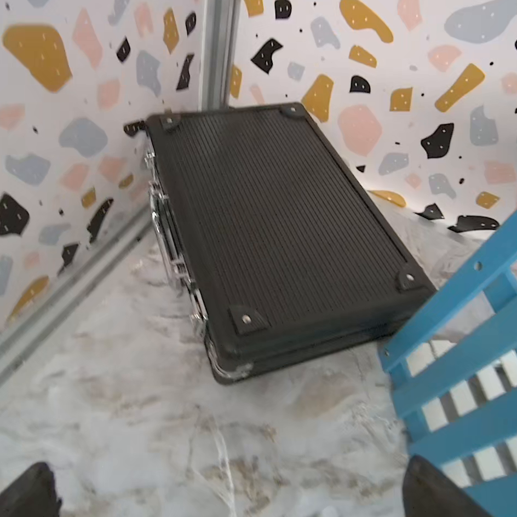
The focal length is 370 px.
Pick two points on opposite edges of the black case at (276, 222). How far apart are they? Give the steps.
Real size ≈ 21.7 cm
Opposite edges: (164, 264), (364, 190)
Size in the image = √((364 - 164)² + (264 - 190)²) = 213 px
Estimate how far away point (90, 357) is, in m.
0.311
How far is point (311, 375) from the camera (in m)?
0.328
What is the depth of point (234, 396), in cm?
30.9
